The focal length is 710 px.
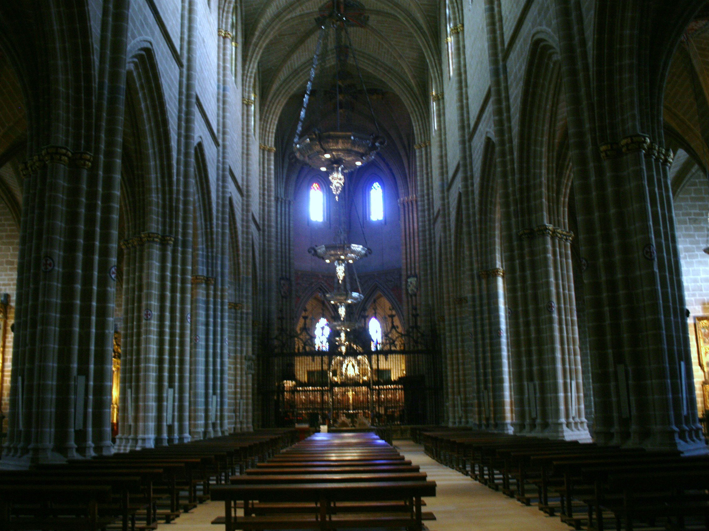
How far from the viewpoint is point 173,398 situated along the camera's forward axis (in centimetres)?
1679

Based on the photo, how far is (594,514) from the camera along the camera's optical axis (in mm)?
8384

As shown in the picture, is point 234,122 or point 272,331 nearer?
point 234,122

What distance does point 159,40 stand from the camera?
1614cm

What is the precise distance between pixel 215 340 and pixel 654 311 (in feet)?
48.5

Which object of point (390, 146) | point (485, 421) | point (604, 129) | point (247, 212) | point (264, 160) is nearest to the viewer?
point (604, 129)

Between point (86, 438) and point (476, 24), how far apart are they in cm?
1642

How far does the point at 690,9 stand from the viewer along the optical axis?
1219cm

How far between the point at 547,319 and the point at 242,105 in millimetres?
17030

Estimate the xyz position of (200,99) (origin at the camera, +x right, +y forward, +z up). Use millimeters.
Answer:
(-4442, 20243, 4774)

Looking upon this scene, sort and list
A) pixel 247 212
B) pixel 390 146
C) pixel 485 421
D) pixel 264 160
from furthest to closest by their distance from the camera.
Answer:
pixel 390 146 > pixel 264 160 > pixel 247 212 > pixel 485 421

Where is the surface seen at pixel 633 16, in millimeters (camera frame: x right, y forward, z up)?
(4570, 11697, 4096)

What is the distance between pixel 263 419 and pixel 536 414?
58.0 ft

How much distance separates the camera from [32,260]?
433 inches

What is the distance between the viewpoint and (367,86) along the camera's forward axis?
3817 centimetres

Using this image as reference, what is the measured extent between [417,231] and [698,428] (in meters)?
30.1

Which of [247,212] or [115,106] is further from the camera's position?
[247,212]

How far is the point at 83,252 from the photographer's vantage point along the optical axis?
11409mm

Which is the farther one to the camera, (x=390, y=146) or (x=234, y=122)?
(x=390, y=146)

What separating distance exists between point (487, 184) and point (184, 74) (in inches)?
381

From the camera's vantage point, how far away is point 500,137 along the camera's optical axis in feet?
59.6

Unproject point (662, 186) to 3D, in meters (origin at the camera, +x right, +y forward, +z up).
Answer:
(5.04, 11.71, 1.30)

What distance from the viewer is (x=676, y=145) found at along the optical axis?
73.0ft
